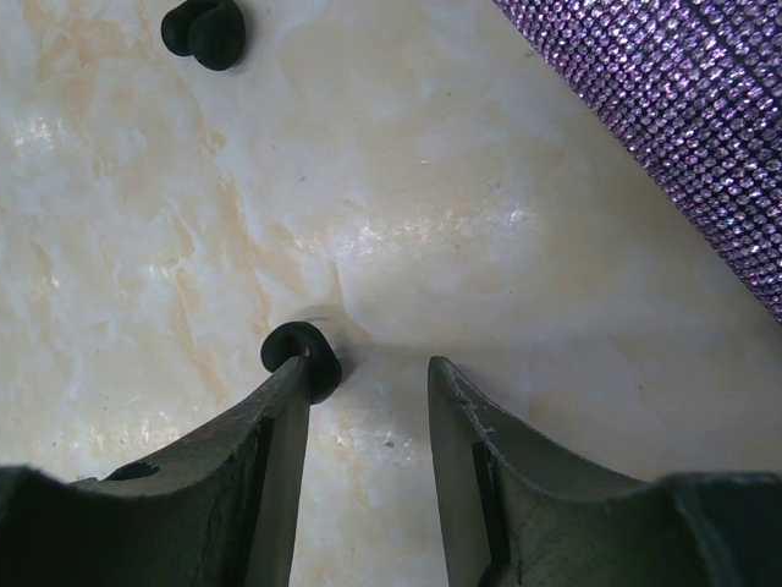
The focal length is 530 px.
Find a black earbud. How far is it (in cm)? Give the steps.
Location: (204, 25)
Edge pixels: (161, 35), (246, 35)
Size in the image = 246 - 161 = 85 px
Real size: about 2.7 cm
Depth = focal length * real size / size in the image = 530 * 2.7 / 85 = 16.8 cm
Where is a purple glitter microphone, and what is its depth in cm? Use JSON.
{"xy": [739, 91], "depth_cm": 8.8}
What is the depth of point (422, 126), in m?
0.15
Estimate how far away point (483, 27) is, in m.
0.14
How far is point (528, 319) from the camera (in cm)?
14.4
